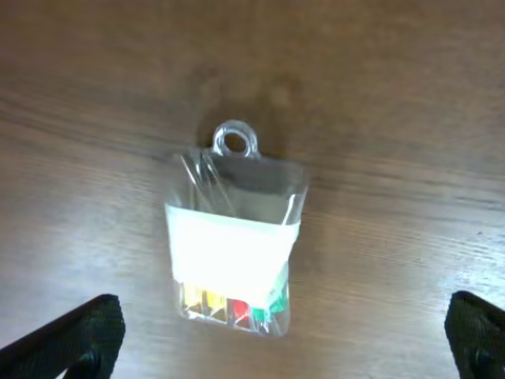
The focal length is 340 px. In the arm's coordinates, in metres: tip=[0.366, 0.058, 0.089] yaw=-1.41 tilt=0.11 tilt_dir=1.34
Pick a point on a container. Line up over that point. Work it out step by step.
Container: at (236, 193)
Going straight down, the gripper lands at: (302, 195)
Error right in the image ~ -0.036 m
Error up in the image ~ -0.006 m
Image right, in the arm's axes = (cos(yaw), sin(yaw)) = (cos(-1.41), sin(-1.41)) = (0.160, -0.987)
Image up, in the arm's axes = (-sin(yaw), cos(yaw)) = (0.987, 0.160)
Move = error right * image right + error up * image up = -0.036 * (0.160, -0.987) + (-0.006) * (0.987, 0.160) = (-0.012, 0.035) m
New position = tip + move = (0.366, 0.058) + (-0.012, 0.035) = (0.354, 0.093) m
Length of the move = sqrt((-0.012)**2 + 0.035**2) = 0.037 m
Lined up before moving (within 0.02 m)? 0.037 >= 0.02, so no
